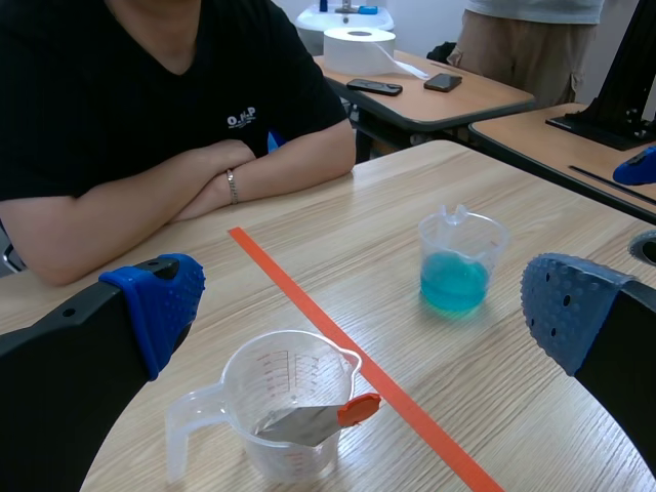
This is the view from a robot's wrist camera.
<question>Pixel <515, 131> is how far from pixel <110, 257>, in cm? Roughly is fine. Number only.</question>
<answer>87</answer>
<question>Who's closer to the camera, pixel <130, 315> or pixel <216, 19>?</question>
<answer>pixel <130, 315></answer>
<question>Of pixel <110, 257> and pixel <263, 200>, which is a longer way from the camera?</question>
<answer>pixel <263, 200></answer>
<question>Depth reading at pixel <177, 236>, in cm? Roughly is fine. Number only.</question>
<answer>56</answer>
